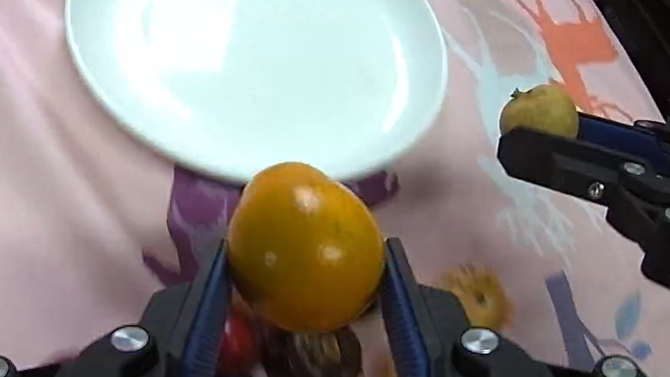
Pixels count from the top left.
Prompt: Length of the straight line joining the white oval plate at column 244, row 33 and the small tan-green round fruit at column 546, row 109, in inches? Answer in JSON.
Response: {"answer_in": 8.6}

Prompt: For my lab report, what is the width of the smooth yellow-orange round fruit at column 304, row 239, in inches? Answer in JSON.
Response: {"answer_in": 1.5}

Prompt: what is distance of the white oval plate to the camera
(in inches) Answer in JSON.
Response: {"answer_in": 12.5}

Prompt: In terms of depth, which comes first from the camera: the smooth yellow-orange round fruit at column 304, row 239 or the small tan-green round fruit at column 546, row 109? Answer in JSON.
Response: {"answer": "smooth yellow-orange round fruit"}

